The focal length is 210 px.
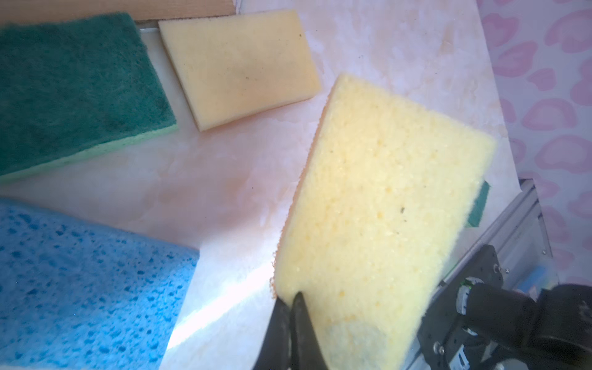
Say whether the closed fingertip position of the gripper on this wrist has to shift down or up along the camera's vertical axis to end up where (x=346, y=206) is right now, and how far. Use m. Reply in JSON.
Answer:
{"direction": "up", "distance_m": 0.042}

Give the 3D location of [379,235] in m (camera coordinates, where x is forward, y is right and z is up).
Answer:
(0.084, 0.036, -0.020)

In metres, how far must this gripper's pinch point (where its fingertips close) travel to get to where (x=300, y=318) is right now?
0.021

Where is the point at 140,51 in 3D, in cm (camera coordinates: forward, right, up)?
(13.5, -9.7, 8.1)

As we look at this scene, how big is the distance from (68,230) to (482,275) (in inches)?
18.87

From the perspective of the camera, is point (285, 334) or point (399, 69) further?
point (399, 69)

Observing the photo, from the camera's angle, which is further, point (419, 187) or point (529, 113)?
point (529, 113)

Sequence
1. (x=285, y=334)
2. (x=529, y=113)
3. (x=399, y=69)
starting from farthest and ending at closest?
1. (x=529, y=113)
2. (x=399, y=69)
3. (x=285, y=334)

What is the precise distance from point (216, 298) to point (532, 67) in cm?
60.5

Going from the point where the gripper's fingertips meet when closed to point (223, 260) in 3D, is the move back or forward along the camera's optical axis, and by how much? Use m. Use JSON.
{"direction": "forward", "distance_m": 0.075}

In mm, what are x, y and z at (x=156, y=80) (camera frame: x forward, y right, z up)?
(139, -89, 65)

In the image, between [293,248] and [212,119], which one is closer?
[293,248]

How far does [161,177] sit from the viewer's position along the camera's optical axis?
0.155 m

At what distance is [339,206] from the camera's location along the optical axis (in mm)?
82

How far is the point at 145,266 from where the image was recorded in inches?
5.43

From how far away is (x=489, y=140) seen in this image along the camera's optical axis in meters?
0.084

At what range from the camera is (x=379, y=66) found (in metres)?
0.255

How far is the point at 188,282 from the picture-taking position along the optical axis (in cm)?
14.7

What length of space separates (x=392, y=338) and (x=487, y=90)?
1.524 feet

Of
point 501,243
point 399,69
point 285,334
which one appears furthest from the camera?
point 501,243

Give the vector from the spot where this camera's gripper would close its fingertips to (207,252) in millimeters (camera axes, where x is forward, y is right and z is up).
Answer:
(70, -66, -1)

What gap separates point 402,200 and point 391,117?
0.031 m

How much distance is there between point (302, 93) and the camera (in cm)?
18.6

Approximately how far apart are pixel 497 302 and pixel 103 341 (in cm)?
39.5

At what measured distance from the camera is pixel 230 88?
0.160m

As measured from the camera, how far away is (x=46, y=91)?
0.116 metres

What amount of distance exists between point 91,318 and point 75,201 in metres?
0.069
